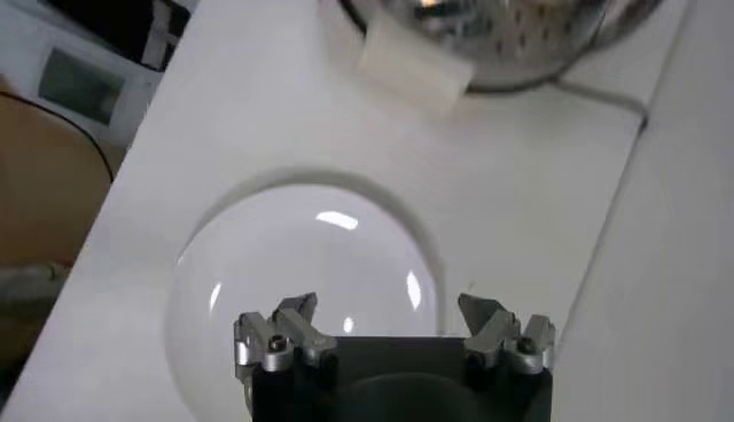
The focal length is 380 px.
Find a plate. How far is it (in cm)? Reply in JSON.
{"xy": [304, 239], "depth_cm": 45.2}
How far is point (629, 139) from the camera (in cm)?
52.4
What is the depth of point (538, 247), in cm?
50.4
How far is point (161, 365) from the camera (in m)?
0.43
